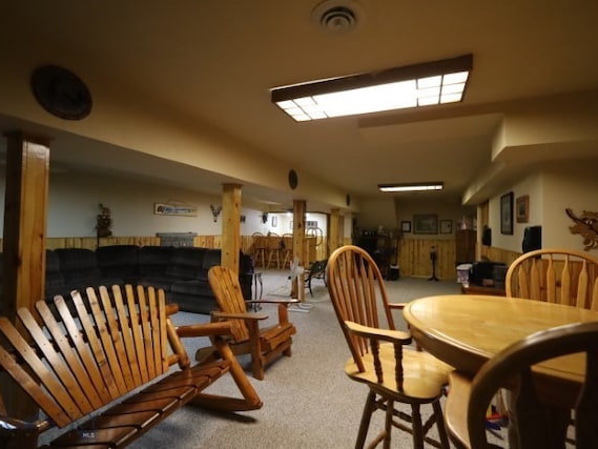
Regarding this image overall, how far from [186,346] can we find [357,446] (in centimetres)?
242

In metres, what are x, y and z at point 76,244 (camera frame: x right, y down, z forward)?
(-3.89, 0.35, 5.25)

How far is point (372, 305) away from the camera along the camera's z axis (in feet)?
5.42

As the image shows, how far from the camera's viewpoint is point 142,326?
1806 millimetres

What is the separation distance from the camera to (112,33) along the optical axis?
1.50m

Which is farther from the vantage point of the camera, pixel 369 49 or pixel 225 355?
pixel 225 355

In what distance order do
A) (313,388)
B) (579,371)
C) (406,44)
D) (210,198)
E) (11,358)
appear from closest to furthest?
1. (579,371)
2. (11,358)
3. (406,44)
4. (313,388)
5. (210,198)

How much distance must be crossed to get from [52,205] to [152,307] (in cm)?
439

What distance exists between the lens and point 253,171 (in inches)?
134

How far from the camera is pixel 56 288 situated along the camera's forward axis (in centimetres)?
406

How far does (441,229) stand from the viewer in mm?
8403

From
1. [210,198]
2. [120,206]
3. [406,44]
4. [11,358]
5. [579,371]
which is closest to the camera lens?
[579,371]

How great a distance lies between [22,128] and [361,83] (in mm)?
1949

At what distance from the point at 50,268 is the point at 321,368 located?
3.98 m

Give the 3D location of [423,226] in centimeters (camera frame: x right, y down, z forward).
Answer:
(378, 7, 863)

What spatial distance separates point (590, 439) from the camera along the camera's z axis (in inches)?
17.6

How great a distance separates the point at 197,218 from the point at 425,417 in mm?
6798

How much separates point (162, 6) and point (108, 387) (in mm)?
1822

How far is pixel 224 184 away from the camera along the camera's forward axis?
139 inches

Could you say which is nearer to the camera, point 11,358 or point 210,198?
point 11,358

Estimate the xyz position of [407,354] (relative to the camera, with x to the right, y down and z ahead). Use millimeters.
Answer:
(577, 691, 1513)

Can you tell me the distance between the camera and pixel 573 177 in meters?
2.44

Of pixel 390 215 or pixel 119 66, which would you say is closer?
pixel 119 66
